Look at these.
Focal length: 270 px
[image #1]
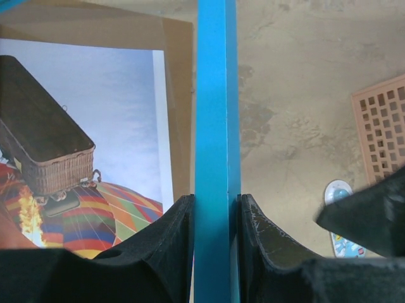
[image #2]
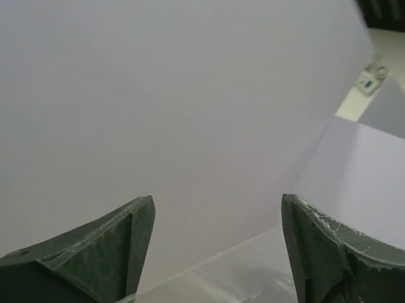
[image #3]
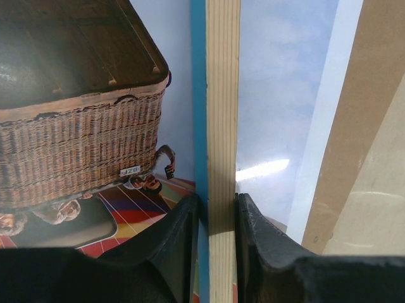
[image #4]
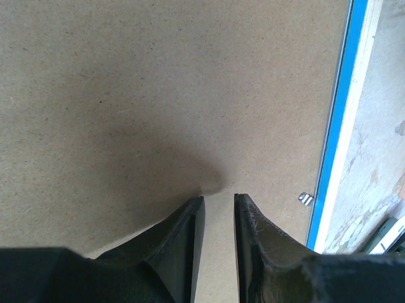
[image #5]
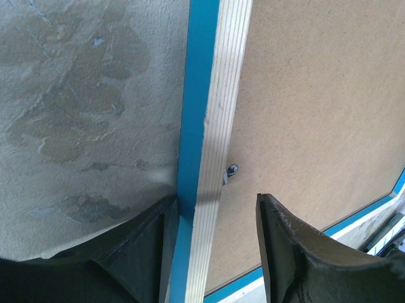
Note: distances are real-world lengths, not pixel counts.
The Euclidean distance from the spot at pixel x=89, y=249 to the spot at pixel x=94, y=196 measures 5.2 cm.
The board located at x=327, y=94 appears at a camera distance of 17.1 cm.
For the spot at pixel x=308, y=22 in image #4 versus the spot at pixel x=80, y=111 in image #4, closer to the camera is the spot at pixel x=80, y=111 in image #4.
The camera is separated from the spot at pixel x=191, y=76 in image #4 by 12.0 cm.
